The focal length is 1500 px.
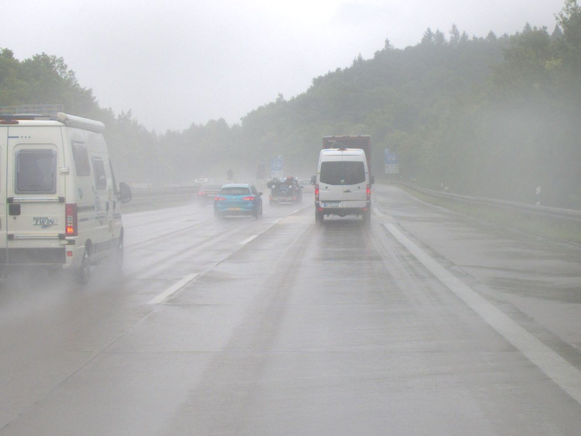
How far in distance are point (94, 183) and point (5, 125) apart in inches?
76.0

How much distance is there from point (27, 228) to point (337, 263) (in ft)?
106

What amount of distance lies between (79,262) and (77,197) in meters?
0.88

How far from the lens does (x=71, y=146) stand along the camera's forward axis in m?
20.4

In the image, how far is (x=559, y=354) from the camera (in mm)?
13582

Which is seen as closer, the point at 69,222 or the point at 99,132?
the point at 69,222

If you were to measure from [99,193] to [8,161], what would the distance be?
6.71ft

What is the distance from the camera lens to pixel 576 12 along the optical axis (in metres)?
69.8

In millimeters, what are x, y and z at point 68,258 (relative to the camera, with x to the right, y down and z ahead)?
(-2955, 537, 20128)

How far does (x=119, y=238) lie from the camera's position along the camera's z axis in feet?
77.3

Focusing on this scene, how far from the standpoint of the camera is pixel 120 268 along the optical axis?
67.4 feet

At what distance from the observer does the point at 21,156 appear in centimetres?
2021

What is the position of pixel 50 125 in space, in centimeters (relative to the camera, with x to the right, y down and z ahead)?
(-321, -122, 2023)

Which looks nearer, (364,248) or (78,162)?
(78,162)

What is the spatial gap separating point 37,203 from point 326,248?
3224 cm

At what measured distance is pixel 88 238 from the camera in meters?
20.8

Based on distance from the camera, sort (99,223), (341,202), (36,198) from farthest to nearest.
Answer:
(341,202) → (99,223) → (36,198)

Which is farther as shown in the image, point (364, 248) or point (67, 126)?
point (364, 248)

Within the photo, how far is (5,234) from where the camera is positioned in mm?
20117

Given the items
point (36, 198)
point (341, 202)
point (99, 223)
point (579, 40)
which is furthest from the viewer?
point (579, 40)

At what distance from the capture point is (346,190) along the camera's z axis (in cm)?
5192

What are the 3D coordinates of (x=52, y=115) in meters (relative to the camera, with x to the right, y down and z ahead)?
(-3.20, -1.36, 20.31)

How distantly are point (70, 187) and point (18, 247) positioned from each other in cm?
105
